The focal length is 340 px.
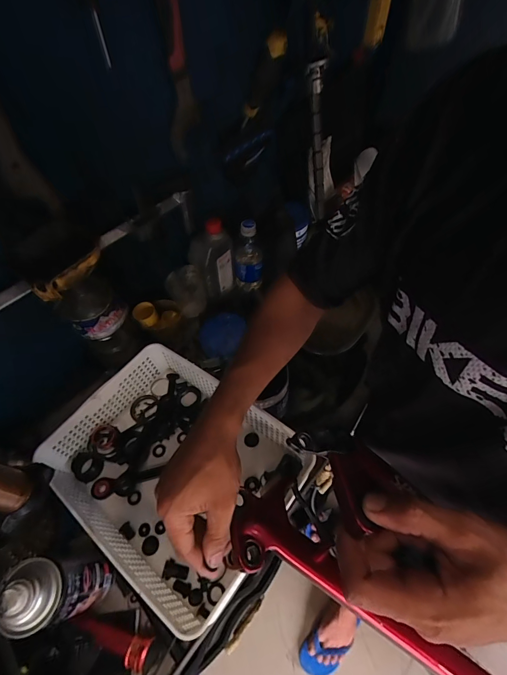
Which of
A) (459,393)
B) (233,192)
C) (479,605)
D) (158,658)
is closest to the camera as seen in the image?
(479,605)

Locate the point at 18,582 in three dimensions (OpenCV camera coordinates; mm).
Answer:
(-222, 232, 319)

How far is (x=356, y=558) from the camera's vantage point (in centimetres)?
21.1

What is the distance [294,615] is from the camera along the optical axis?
1.096m

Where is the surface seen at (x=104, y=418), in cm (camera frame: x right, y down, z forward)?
(-24.3, 13.2, 54.8)

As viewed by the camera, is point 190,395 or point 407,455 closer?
point 407,455

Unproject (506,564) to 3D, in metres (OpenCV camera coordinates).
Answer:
(0.144, 0.129, 0.191)

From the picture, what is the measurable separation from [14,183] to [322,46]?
2.063ft

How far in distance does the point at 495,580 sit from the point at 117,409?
524 millimetres

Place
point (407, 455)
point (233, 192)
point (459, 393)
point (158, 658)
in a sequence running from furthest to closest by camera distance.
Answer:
point (233, 192) > point (158, 658) > point (407, 455) > point (459, 393)

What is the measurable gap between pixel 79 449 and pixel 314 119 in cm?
71.5

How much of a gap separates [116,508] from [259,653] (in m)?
0.921

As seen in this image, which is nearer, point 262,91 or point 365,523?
point 365,523

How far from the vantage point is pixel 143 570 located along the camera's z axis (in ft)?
1.367

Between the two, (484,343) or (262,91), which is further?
(262,91)

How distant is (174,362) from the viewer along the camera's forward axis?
57.8 cm

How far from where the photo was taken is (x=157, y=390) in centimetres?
61.2

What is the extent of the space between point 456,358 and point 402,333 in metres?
0.063

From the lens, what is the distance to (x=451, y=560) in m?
0.201

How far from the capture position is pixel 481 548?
19.6cm

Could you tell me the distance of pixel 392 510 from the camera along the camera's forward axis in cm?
21.5

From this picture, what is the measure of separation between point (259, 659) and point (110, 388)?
1.044m

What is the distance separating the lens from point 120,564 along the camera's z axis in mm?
389
